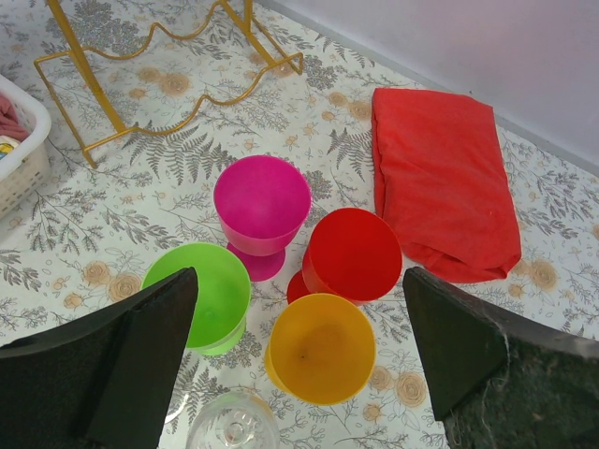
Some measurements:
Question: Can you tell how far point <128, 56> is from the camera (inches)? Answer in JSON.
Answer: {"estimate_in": 21.9}

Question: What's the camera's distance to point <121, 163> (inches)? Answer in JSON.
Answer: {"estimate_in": 19.3}

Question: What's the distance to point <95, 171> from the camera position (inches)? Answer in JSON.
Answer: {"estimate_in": 18.9}

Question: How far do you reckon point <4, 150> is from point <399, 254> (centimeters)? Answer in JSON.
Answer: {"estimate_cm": 40.5}

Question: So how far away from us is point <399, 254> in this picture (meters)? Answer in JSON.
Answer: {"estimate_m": 0.320}

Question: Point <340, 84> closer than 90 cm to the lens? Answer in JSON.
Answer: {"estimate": true}

